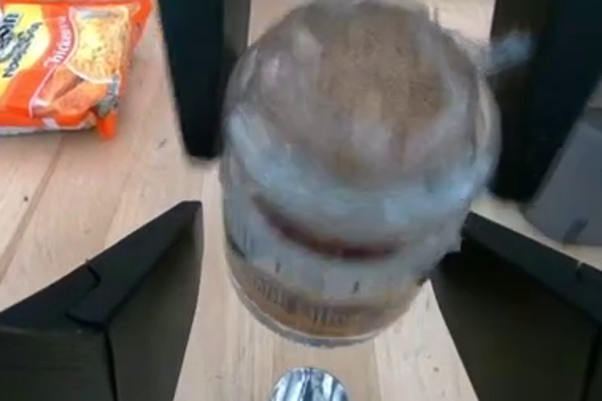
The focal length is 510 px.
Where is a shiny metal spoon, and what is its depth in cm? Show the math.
Pixel: (308, 393)
Endpoints: (273, 391), (345, 391)
Apparent size = 345 − 273 = 72 px
Real size ≈ 2.8 cm
Depth = focal length × real size / apparent size = 510 × 2.8 / 72 = 19.8 cm
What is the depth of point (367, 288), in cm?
6.7
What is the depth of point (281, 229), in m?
0.064
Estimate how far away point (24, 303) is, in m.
0.063
